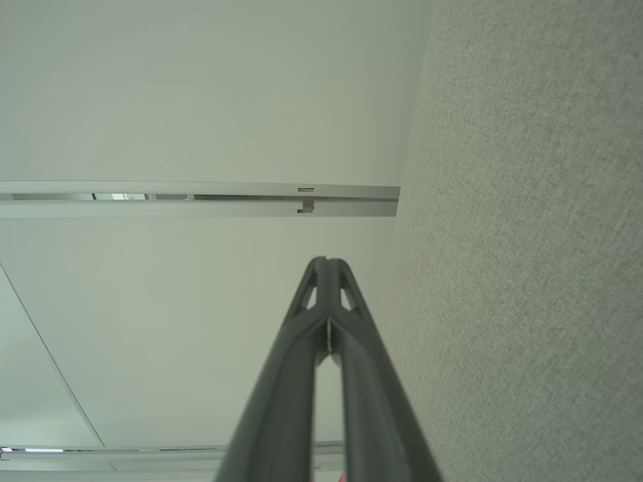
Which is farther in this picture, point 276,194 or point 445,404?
point 276,194

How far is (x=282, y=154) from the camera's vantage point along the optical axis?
0.667 m

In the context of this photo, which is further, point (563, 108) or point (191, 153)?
point (191, 153)

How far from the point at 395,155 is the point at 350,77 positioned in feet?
0.605

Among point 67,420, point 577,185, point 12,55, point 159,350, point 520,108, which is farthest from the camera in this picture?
point 67,420

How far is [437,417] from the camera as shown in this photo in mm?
294

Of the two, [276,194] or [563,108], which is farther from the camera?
[276,194]

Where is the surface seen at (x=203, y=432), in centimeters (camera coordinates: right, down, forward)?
(-40.4, 65.5, 111.9)

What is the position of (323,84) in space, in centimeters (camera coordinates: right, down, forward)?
(0.3, -28.9, 60.7)

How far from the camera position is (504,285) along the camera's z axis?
0.203 metres

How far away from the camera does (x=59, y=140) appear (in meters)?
0.601

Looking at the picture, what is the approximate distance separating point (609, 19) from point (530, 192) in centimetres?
8.3

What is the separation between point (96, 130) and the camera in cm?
60.0

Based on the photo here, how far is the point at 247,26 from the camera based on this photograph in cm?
54.4

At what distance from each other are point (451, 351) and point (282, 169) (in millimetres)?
512

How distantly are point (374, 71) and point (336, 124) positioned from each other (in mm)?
115

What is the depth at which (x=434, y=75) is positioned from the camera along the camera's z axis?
0.316 m

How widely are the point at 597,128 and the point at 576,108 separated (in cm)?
1.7

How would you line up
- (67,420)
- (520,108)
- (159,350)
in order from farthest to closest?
(67,420) > (159,350) > (520,108)

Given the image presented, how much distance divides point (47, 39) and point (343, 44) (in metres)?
0.498

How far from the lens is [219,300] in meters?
0.830

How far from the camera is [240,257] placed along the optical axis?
771mm

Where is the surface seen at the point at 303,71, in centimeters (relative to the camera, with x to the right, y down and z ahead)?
(-3.3, -30.6, 59.2)
